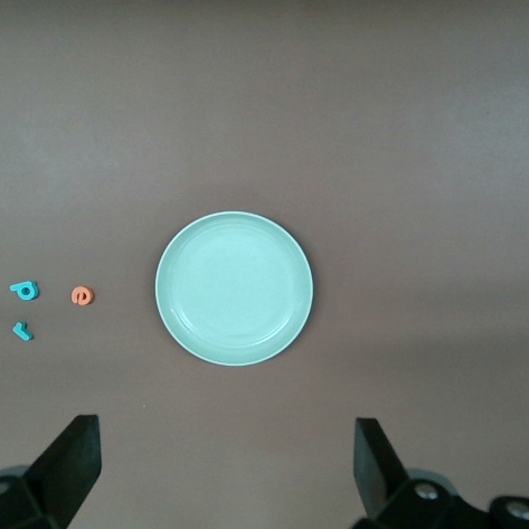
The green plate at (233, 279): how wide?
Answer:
I'd say 19.8 centimetres.
